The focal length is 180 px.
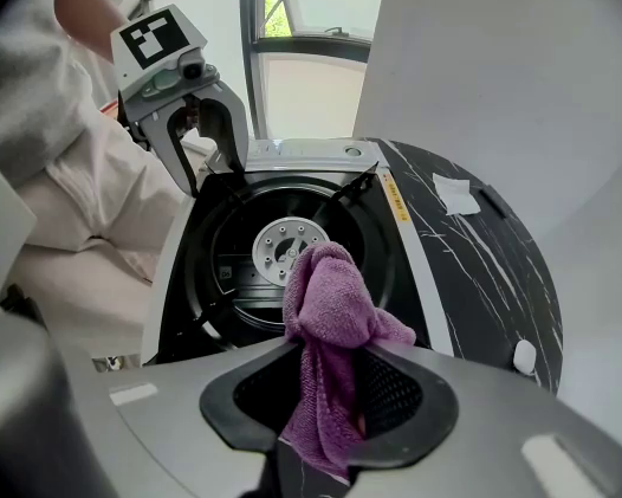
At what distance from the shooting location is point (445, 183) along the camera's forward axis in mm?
327

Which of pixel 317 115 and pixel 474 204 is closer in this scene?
pixel 474 204

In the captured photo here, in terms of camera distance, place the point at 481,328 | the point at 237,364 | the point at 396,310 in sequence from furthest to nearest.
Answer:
the point at 481,328
the point at 396,310
the point at 237,364

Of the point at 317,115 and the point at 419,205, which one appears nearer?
the point at 419,205

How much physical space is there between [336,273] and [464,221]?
1.138 feet

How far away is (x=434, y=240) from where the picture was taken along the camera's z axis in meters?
0.259

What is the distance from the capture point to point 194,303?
0.129m

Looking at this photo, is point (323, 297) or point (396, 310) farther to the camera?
point (396, 310)

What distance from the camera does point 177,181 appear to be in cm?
14.9

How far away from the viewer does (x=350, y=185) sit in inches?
6.85

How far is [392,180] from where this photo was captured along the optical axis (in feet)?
0.677

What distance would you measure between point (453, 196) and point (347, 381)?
1.337ft

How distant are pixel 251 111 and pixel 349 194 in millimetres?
1521

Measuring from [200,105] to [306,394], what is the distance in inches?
10.91

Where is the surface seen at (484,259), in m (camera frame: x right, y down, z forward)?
(0.316, 0.019, 0.241)

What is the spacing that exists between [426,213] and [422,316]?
0.777 feet

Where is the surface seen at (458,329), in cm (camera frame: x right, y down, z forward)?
(20.4, 11.4, 18.9)

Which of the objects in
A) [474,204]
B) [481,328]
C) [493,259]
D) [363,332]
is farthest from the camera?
[474,204]

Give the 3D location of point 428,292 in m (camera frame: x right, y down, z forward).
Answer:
(0.103, 0.039, 0.135)

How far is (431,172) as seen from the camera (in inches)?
13.92

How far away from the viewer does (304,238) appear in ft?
0.548

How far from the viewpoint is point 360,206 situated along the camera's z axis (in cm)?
17.9

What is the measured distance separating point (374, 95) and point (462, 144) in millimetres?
382
